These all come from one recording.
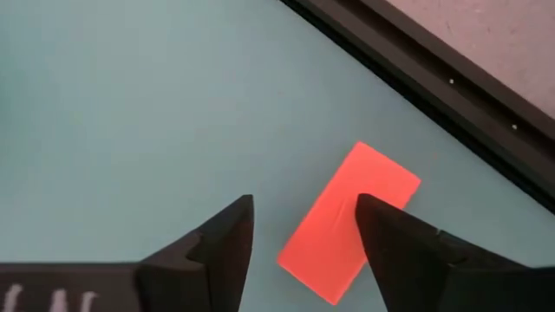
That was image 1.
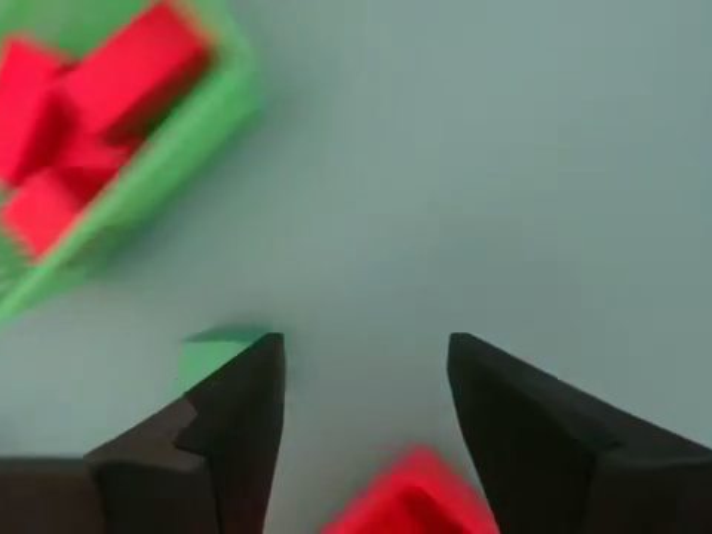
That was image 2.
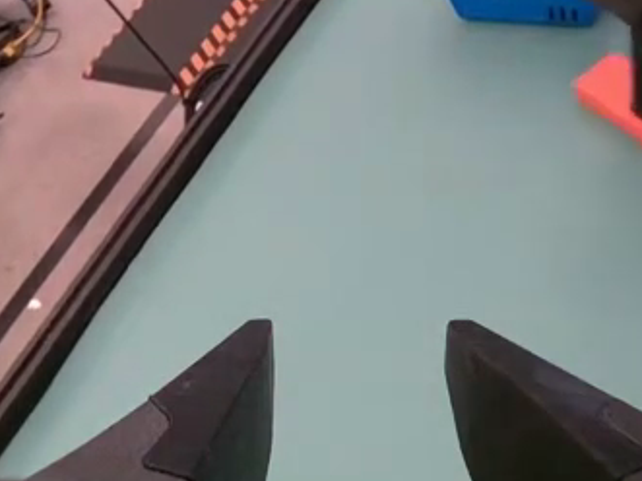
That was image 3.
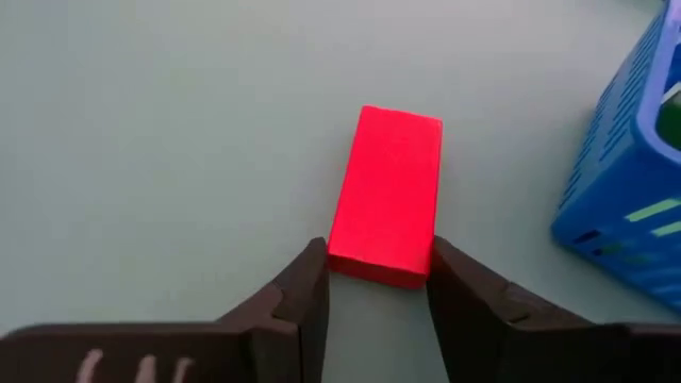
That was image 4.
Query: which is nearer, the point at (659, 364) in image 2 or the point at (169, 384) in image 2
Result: The point at (659, 364) in image 2
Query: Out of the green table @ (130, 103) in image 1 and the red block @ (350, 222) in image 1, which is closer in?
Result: The red block
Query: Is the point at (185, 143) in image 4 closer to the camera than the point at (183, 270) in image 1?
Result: Nope
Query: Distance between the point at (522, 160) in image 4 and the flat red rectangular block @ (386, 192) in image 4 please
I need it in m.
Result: Around 0.070 metres
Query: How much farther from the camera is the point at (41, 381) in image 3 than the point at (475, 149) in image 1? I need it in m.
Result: 0.261 metres
